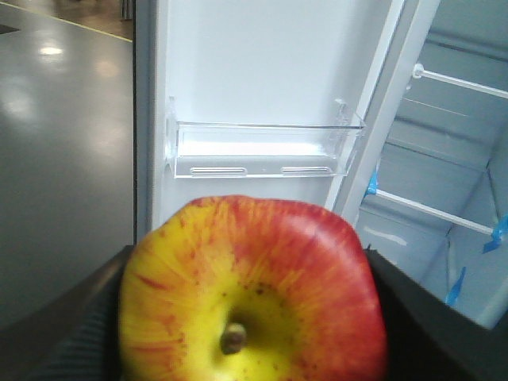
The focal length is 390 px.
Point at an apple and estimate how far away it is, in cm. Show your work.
Pixel: (249, 289)
Edges: (121, 288), (375, 288)
Size in the image = 375 - 121 = 254 px
True size ~ 6.0 cm
Distance from the camera = focal length * true size / size in the image = 390 * 6.0 / 254 = 9.2 cm
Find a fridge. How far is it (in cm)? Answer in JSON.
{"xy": [362, 109], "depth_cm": 59.9}
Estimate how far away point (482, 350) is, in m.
0.068
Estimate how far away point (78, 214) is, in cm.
202.4
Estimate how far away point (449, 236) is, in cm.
124.8
